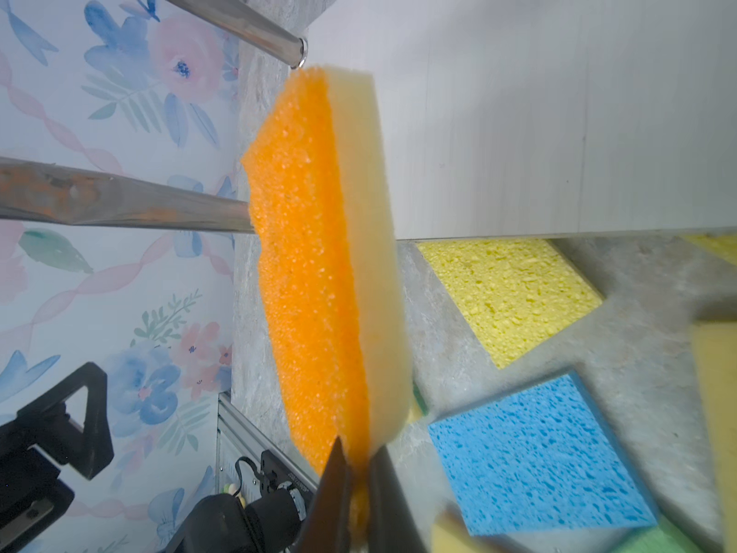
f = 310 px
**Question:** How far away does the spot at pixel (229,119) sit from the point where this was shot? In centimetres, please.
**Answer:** ~62.3 cm

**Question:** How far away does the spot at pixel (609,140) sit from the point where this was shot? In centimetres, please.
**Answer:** ~14.3 cm

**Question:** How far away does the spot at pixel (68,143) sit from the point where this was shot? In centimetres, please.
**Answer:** ~46.0 cm

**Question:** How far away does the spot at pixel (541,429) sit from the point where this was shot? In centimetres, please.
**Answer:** ~20.4 cm

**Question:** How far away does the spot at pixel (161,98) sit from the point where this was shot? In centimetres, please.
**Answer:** ~54.0 cm

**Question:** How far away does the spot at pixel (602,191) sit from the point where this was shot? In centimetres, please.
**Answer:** ~14.5 cm

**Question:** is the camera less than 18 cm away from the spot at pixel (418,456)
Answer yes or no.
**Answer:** No

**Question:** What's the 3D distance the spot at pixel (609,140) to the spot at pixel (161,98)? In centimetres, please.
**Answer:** ~66.3 cm

